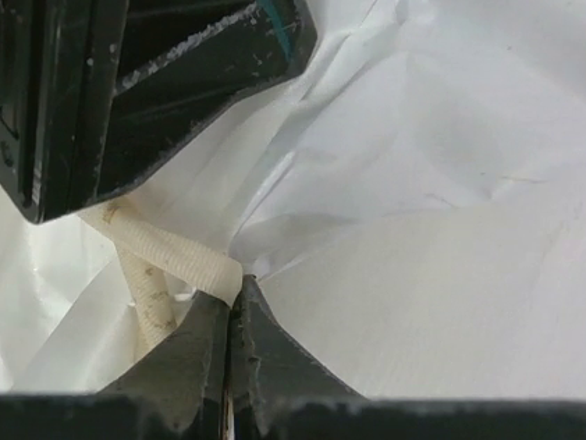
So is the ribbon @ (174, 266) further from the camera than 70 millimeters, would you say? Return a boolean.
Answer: True
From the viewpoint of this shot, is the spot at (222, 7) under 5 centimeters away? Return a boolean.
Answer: False
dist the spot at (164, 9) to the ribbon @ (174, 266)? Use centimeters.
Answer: 5.5 centimeters
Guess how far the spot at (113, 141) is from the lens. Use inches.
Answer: 4.1 inches
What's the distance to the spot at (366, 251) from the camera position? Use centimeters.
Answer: 20.3 centimeters
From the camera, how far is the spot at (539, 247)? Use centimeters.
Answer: 21.5 centimeters
